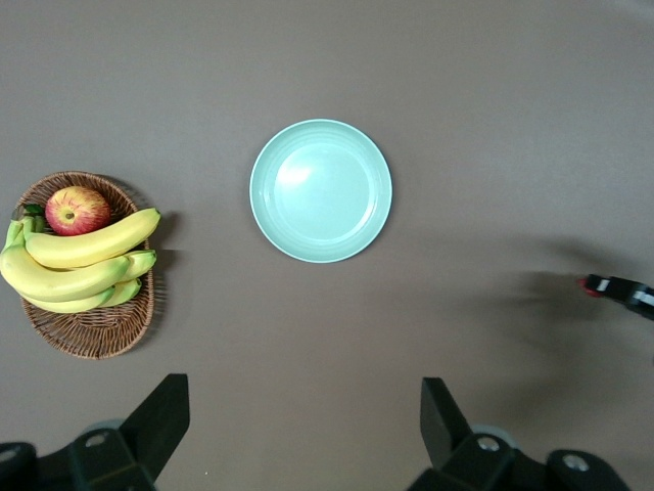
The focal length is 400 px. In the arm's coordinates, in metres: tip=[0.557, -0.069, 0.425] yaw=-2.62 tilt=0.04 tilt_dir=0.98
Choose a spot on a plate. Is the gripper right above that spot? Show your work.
Plate: at (321, 190)
Going straight down, the gripper lands at: (334, 263)
Error right in the image: about -0.017 m
Error up in the image: about 0.103 m
Image right, in the arm's axes = (cos(yaw), sin(yaw)) = (cos(-2.62), sin(-2.62)) = (-0.867, -0.498)
Image up, in the arm's axes = (-sin(yaw), cos(yaw)) = (0.498, -0.867)
Move = error right * image right + error up * image up = -0.017 * (-0.867, -0.498) + 0.103 * (0.498, -0.867) = (0.066, -0.081) m
Target = tip + move = (0.557, -0.069) + (0.066, -0.081) = (0.623, -0.150) m
Length of the move = sqrt(0.066^2 + (-0.081)^2) = 0.104 m
Lined up (within 0.02 m)? 0.104 >= 0.02, so no
